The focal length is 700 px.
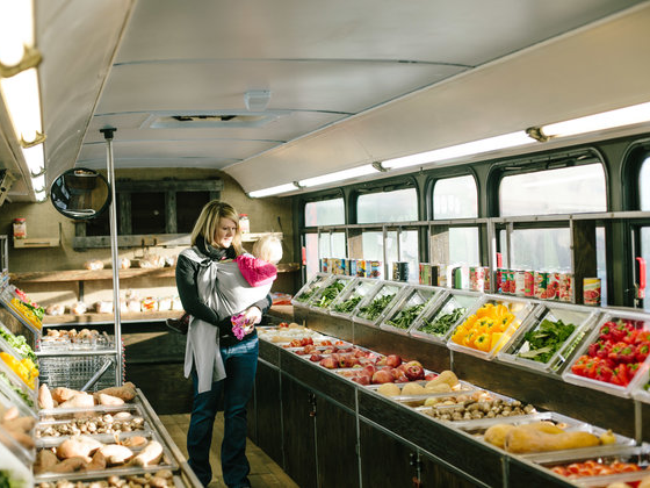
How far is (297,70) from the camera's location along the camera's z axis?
377cm

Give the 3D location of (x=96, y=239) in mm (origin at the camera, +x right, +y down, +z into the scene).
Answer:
(-2856, -51, 8708)

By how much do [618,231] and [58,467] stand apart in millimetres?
3187

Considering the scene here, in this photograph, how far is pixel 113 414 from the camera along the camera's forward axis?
146 inches

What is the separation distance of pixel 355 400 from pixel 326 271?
3.21 m

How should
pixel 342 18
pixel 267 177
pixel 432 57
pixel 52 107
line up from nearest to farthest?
pixel 52 107, pixel 342 18, pixel 432 57, pixel 267 177

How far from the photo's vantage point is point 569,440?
9.98 ft

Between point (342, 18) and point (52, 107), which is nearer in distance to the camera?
point (52, 107)

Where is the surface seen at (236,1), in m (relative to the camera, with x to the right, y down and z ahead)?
(-0.34, -0.92, 2.64)

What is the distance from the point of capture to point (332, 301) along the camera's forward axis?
664 centimetres

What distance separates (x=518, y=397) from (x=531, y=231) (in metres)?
1.44

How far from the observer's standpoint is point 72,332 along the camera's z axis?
24.3 ft

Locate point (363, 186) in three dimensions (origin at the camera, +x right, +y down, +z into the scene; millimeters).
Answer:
(403, -596, 7237)

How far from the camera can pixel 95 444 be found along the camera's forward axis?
3.01m

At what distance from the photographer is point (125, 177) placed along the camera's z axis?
353 inches

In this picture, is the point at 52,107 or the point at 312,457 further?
the point at 312,457

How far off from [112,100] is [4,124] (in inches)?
78.5

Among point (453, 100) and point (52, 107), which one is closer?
point (52, 107)

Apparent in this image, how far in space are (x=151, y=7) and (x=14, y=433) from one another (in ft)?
5.34

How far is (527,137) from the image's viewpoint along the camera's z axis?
3.91m

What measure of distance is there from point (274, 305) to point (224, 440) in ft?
11.2

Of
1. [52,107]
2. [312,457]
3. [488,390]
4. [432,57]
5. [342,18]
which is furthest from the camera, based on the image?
[312,457]

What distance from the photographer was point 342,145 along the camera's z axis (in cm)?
569
